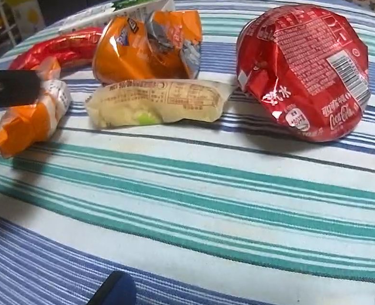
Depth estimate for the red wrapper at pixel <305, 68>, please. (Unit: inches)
around 5.4 in
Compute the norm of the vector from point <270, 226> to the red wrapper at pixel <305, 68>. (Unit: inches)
around 3.2 in
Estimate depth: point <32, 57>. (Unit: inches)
around 9.0 in
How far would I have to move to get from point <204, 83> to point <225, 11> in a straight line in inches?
around 6.9 in
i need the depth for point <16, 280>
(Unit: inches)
around 4.9 in
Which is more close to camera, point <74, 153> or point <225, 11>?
point <74, 153>
